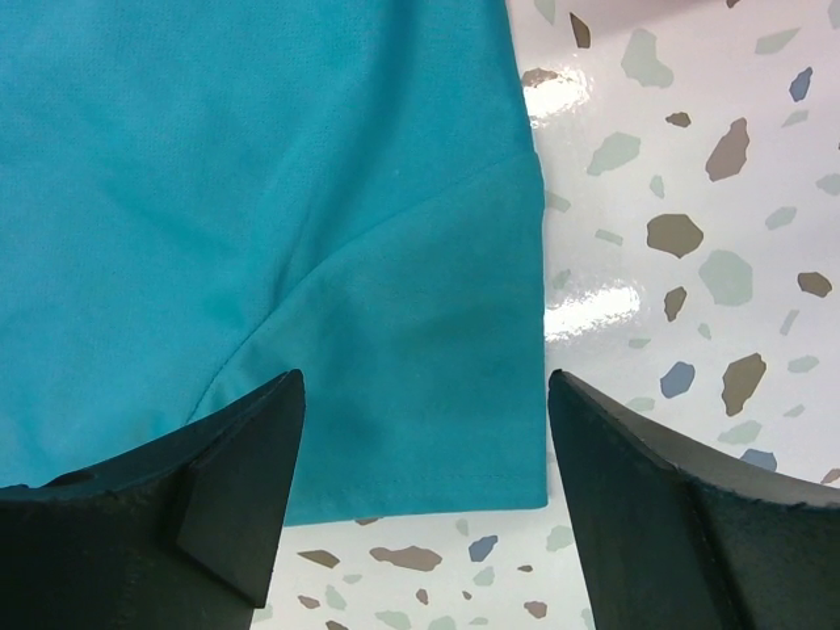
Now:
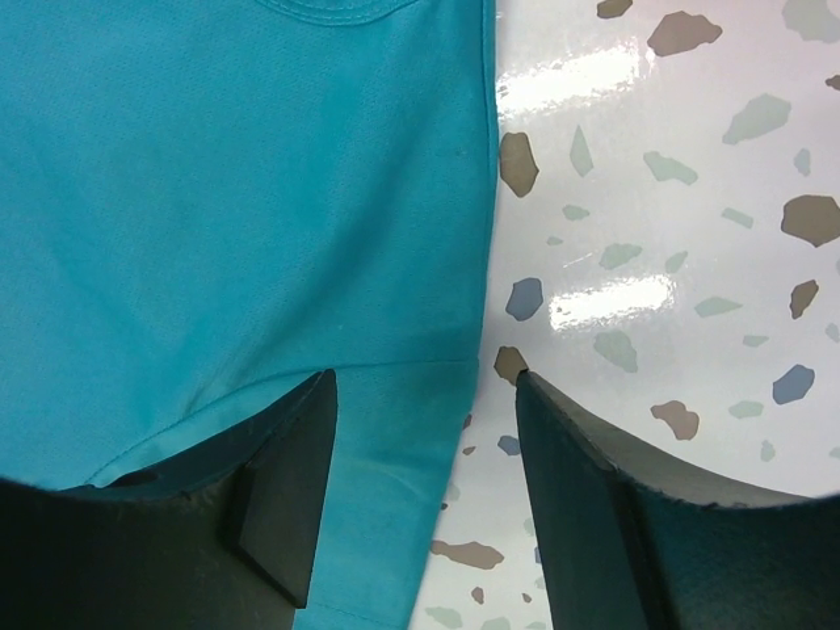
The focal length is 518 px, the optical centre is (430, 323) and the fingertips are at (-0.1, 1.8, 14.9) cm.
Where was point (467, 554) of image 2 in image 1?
[408, 558]
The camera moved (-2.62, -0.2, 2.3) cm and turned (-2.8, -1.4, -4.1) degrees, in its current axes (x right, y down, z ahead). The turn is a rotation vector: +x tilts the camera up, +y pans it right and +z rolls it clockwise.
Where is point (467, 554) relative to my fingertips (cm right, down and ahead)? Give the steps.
Match in image 1: (408, 558)
Lens distortion: small
Without the rotation = (408, 558) rotated by (2.8, 1.4, 4.1) degrees = (405, 526)
Shift in x = 405 - 467 = -62 px
Pixels from centre = 405 - 430 = -25 px
Depth = (focal length * move right - pixels from centre * move ahead) / shift = (518 * (-2.62) - (-25) * 2.3) / (-62) = (-1357.16 - (-57.5)) / (-62) = -1299.66 / (-62) = 21.0 cm
Right of the camera = (x - centre x) * depth / focal length = (467 - 430) * 21.0 / 518 = 1.5 cm
Down from the camera = (y - centre y) * depth / focal length = (554 - 323) * 21.0 / 518 = 9.4 cm
From the fingertips = (right, down, depth) - fingertips = (1.5, 9.4, 21.0) - (-0.1, 1.8, 14.9) = (1.6, 7.6, 6.1) cm
Would the fingertips close on that exact spot? no
